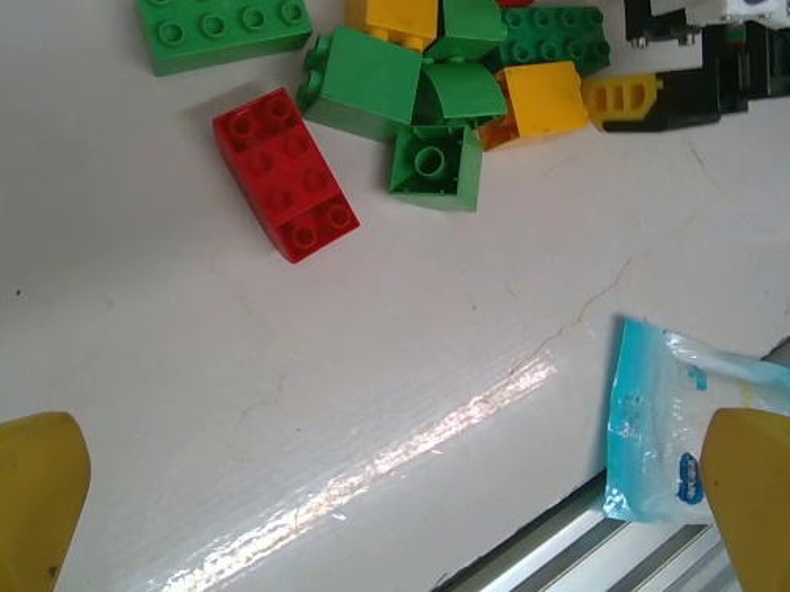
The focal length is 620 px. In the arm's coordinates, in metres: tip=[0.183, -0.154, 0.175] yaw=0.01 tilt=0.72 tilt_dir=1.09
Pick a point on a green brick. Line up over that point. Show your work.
Green brick: pixel (212, 18)
Spot straight below the gripper: (236, 371)
Error right in the picture ≈ -0.017 m
Error up in the picture ≈ 0.133 m
Picture right, in the arm's axes = (cos(yaw), sin(yaw)) = (cos(0.01), sin(0.01)) = (1.000, 0.010)
Picture up, in the arm's axes = (-sin(yaw), cos(yaw)) = (-0.010, 1.000)
Move = error right · picture right + error up · picture up = -0.017 · (1.000, 0.010) + 0.133 · (-0.010, 1.000) = (-0.018, 0.133) m
Target = tip + move = (0.183, -0.154) + (-0.018, 0.133) = (0.165, -0.021) m
Length of the move = √((-0.018)² + 0.133²) = 0.134 m
Already lined up (within 0.02 m)? 0.134 ≥ 0.02, so no
